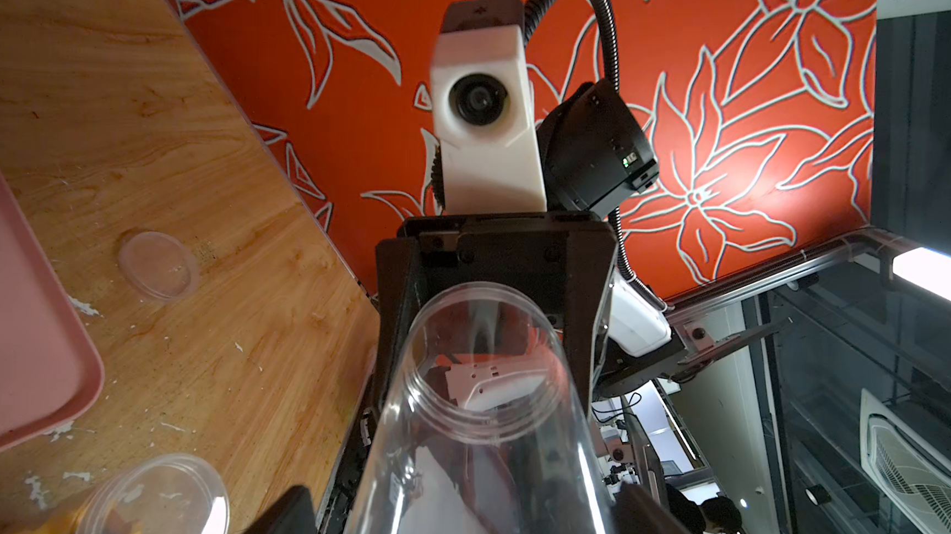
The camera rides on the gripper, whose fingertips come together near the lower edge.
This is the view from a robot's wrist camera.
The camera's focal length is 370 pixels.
After a 0.08m push forward along its pointing axis, is the end effector still shy of the pink tray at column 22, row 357? (yes/no)
yes

Operator question: is the pink tray to the gripper's left in this view? (yes/no)
yes

